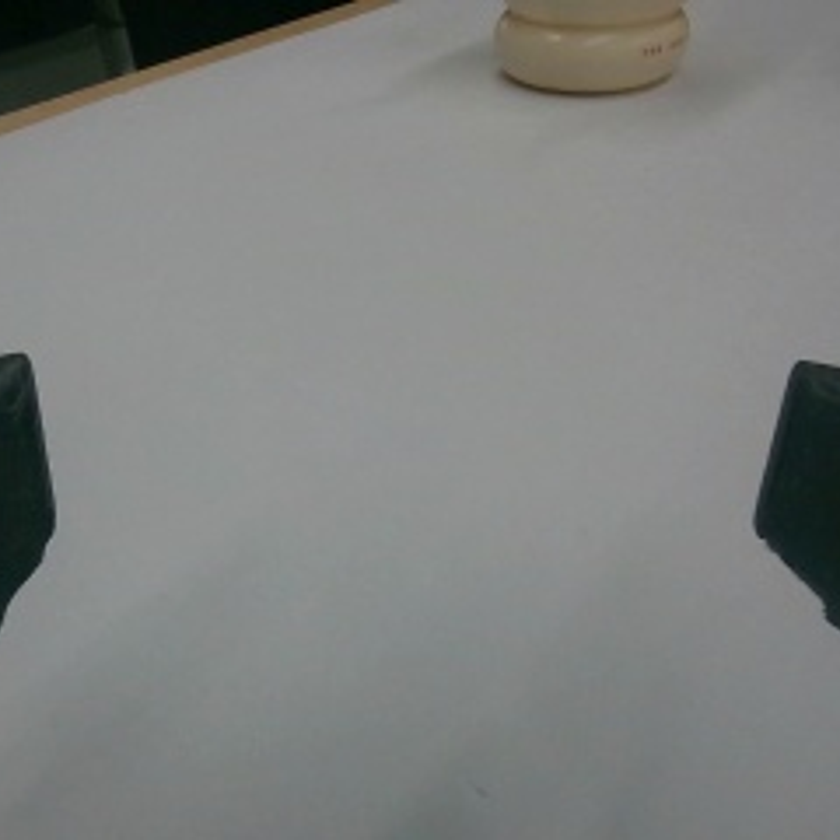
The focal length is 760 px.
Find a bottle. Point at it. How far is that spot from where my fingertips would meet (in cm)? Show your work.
Where the fingertips would meet: pixel (418, 433), depth ~ 11.2 cm
Bottle: pixel (579, 43), depth ~ 38.5 cm
Forward = object depth - fingertip depth = 38.5 - 11.2 = 27.3 cm
Right of the fingertips ~ 10.7 cm
Down from the fingertips ~ -19.4 cm
Total distance = sqrt(forward**2 + right**2 + down**2) = sqrt(27.3**2 + 10.7**2 + (-19.4)**2) = 35.2 cm
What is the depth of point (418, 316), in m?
0.25
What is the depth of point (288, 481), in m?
0.20
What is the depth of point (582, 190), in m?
0.32
